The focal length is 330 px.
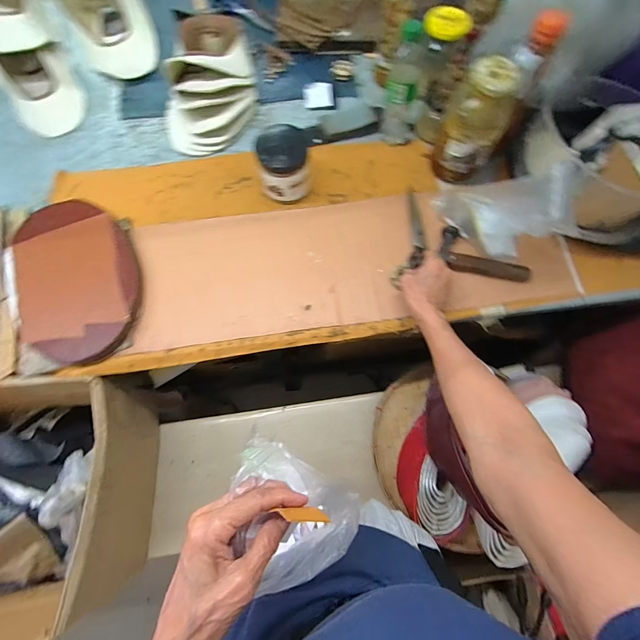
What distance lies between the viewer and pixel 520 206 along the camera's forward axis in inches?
17.57

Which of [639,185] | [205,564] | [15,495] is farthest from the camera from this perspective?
[15,495]

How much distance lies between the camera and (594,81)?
0.540 m

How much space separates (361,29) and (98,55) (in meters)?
0.573

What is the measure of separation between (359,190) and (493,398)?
440 millimetres

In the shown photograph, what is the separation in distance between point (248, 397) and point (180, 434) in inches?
18.92

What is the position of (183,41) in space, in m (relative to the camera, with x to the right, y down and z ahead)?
(-0.271, -0.554, 0.652)

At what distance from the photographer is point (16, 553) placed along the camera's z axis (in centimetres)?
57.9

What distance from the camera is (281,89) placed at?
2.328 feet

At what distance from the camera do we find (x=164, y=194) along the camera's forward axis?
618 millimetres

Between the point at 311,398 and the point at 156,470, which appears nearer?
the point at 156,470

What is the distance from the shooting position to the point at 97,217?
1.940 ft

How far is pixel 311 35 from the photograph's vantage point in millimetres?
701

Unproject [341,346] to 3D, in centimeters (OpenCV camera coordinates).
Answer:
(7.7, 9.7, 119.2)

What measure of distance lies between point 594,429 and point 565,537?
53.7cm

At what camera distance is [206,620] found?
0.204 metres

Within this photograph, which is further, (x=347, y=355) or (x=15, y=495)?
(x=347, y=355)

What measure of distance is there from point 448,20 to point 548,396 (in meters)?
0.690

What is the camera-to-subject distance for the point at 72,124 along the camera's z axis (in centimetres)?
69.5

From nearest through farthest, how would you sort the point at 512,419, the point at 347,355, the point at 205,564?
1. the point at 205,564
2. the point at 512,419
3. the point at 347,355

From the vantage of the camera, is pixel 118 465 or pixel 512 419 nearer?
pixel 512 419

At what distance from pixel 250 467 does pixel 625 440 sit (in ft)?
2.191

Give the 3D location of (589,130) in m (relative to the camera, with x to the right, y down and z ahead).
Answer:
(0.420, -0.296, 0.513)
